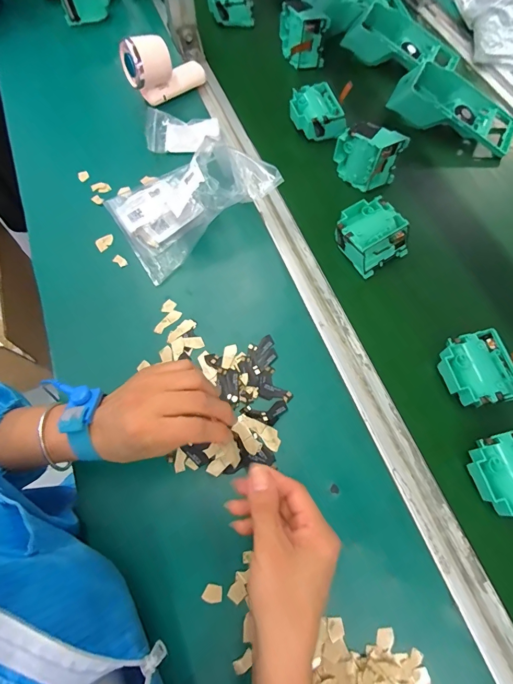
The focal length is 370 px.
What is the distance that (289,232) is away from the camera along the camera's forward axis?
500mm

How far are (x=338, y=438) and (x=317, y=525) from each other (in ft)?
0.452

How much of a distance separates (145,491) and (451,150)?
625 mm

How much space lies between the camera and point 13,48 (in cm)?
68.8

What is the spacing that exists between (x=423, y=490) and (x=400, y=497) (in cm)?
2.4

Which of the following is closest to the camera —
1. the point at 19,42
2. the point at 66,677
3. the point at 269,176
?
the point at 66,677

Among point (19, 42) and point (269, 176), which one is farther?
point (19, 42)

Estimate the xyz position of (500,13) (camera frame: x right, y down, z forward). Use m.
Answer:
(0.404, -0.543, 0.618)

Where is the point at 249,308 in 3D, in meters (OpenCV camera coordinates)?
(-0.008, -0.041, 0.450)

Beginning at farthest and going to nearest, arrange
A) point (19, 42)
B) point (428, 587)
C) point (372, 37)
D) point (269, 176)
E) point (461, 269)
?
point (19, 42) > point (372, 37) > point (461, 269) > point (269, 176) > point (428, 587)

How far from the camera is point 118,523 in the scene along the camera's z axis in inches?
14.98

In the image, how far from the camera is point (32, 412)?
32.9 cm

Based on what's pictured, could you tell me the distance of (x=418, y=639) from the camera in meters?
0.326

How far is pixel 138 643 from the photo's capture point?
25.7 centimetres

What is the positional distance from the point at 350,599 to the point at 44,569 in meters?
0.256

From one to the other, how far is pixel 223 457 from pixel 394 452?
0.176m

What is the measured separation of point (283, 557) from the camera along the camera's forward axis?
0.245m

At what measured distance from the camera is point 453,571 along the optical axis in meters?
0.346

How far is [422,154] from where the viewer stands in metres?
0.555

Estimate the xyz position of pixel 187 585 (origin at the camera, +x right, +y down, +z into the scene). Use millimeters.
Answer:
(-64, 226, 348)

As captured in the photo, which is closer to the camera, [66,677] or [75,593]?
[66,677]

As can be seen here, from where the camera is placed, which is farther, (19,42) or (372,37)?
(19,42)

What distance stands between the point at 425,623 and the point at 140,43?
2.506 ft
